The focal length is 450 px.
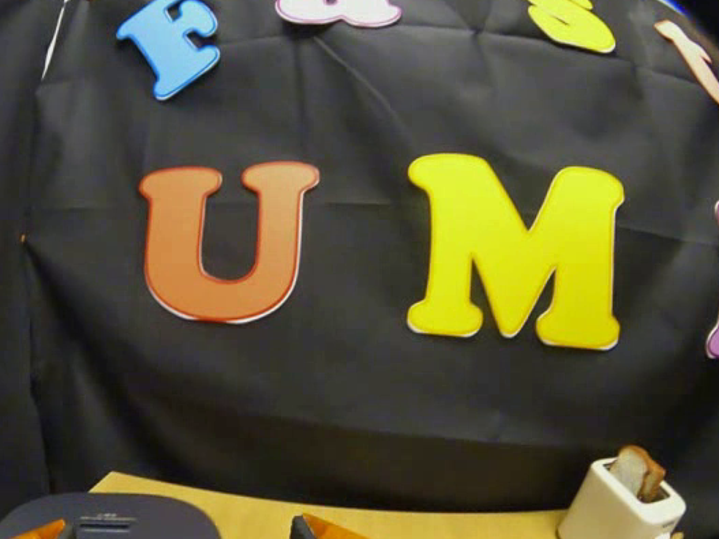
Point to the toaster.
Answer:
[618,517]

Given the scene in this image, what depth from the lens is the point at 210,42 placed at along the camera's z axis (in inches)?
26.72

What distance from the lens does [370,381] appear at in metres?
0.602

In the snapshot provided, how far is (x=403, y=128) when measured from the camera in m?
0.618

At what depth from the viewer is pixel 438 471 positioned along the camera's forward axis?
1.983 feet

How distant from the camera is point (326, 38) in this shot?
2.120 ft

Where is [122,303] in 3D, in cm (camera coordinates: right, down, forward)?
(-38.9, 5.7, 63.3)

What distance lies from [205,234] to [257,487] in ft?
1.616

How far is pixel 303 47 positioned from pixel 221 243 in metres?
0.419

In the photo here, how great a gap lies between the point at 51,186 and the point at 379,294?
25.26 inches

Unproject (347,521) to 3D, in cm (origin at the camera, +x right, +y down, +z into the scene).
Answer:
(1.4, 43.1, 56.8)

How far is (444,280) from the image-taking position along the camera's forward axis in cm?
60.1

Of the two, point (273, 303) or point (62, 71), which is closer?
point (273, 303)

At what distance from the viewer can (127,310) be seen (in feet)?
2.069

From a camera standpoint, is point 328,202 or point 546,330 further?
point 328,202

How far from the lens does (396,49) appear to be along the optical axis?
621 mm

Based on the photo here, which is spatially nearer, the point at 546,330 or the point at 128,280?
the point at 546,330

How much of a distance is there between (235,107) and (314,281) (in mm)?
366
